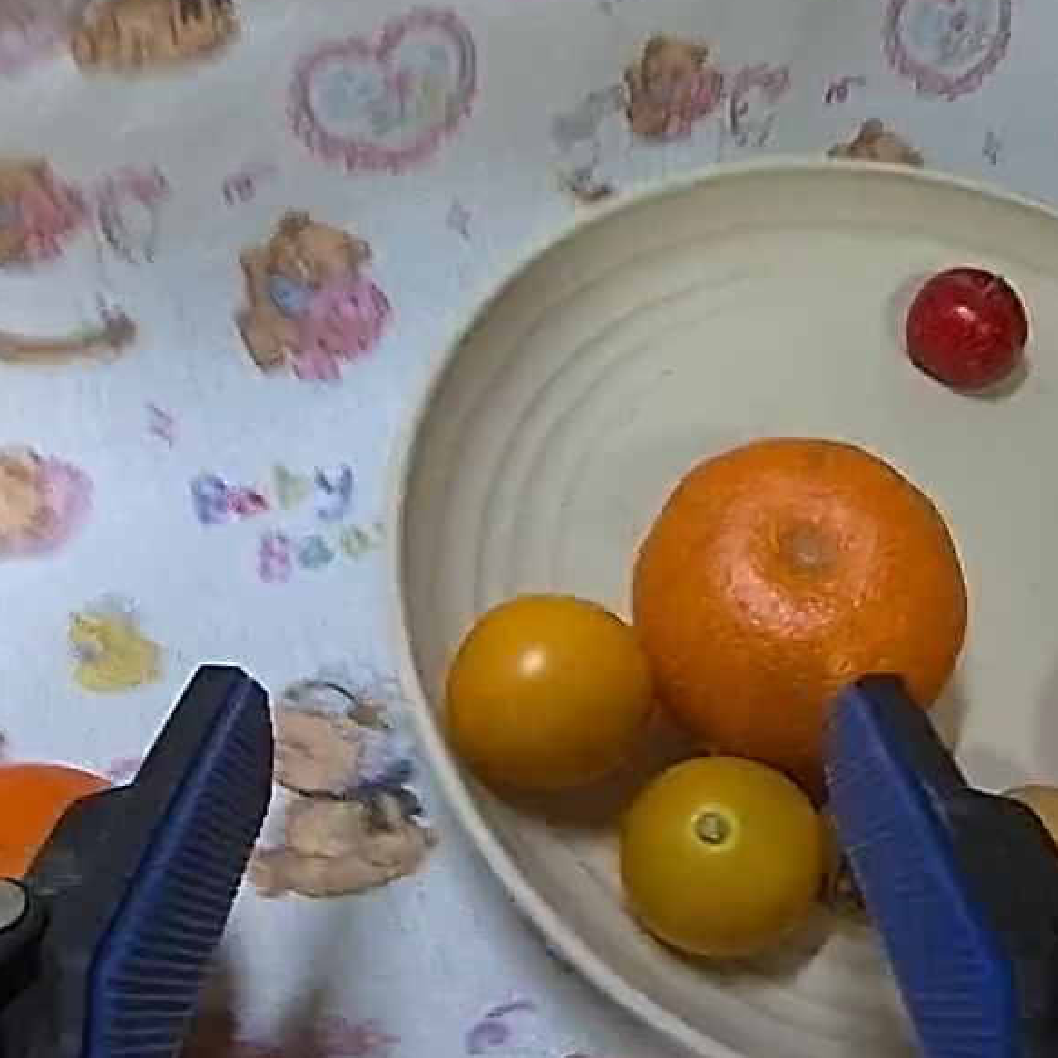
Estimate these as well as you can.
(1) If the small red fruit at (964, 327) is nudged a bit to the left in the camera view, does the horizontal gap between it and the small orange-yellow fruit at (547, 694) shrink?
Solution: Yes.
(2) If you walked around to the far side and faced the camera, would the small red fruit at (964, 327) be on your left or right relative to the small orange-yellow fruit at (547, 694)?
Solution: Left.
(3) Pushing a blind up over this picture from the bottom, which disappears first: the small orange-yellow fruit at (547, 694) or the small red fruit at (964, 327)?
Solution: The small orange-yellow fruit.
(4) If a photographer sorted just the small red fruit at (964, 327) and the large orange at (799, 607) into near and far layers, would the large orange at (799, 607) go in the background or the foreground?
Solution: The foreground.
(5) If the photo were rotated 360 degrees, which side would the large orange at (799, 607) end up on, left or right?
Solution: Right.
